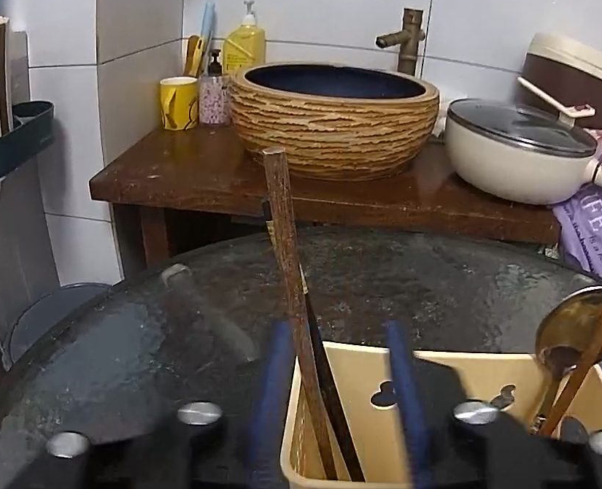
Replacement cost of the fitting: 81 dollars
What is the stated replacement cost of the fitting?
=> 81 dollars
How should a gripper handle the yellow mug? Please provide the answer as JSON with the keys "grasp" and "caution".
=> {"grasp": "Hold the mug by its handle or gently around its body.", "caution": "Keep it upright and avoid knocking the items in and beside it."}
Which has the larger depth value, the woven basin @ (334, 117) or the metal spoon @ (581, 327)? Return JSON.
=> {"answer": "woven basin"}
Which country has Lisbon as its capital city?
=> Lisbon is the capital city of Portugal.
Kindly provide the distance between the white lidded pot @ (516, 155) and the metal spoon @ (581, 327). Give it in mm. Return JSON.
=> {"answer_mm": 536}
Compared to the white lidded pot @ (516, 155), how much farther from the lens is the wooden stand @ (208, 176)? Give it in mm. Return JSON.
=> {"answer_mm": 112}
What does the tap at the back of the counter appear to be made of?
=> The tap appears to be made of metal with a bronze-like finish.
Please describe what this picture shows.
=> The picture shows a dark round table with a cream container holding utensils, in front of a wooden counter bearing a textured basin, a lidded pot and a yellow mug.
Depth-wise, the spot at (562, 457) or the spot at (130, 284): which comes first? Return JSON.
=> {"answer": "spot at (562, 457)"}
